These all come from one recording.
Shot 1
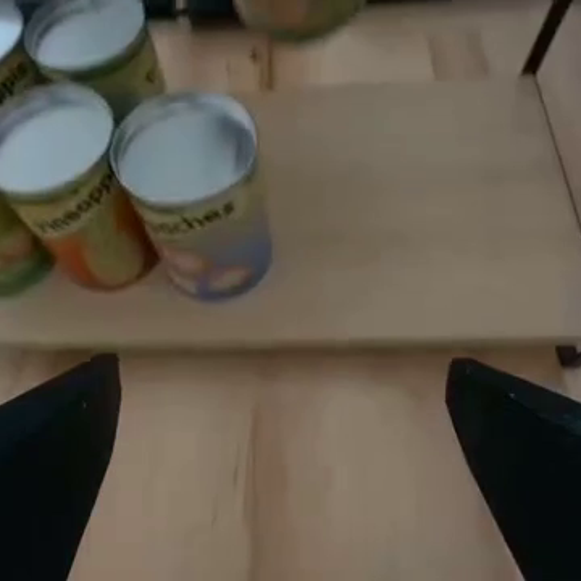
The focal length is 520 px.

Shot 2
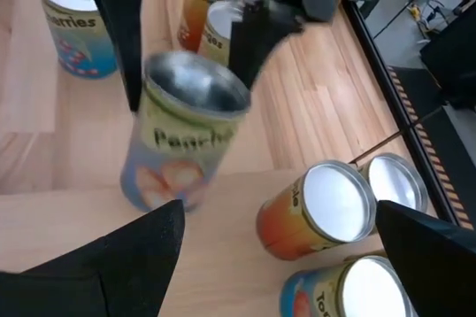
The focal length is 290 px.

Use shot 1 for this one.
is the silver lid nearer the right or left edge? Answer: left
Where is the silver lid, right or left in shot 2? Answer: right
